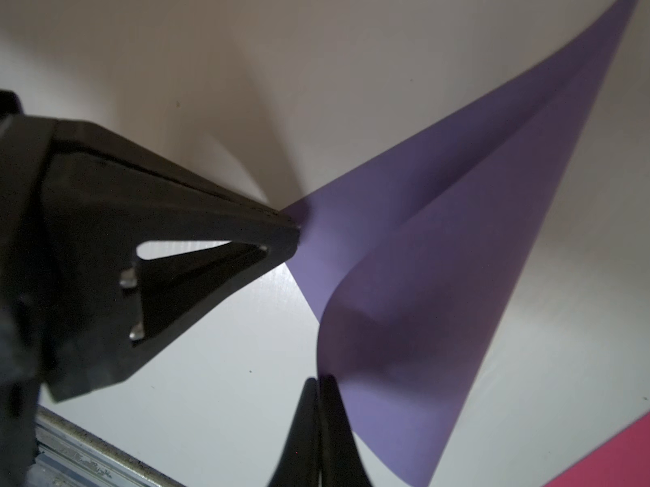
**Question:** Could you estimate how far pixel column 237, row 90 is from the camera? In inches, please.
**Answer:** Close to 4.3 inches.

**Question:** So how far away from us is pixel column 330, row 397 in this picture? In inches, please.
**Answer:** That's 3.3 inches.

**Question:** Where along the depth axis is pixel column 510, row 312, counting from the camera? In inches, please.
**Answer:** I'd say 4.7 inches.

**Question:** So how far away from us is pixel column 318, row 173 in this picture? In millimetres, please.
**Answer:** Estimated at 116 millimetres.

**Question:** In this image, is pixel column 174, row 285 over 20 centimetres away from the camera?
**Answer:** Nope

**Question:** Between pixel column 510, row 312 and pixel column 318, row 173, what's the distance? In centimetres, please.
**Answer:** That's roughly 9.9 centimetres.

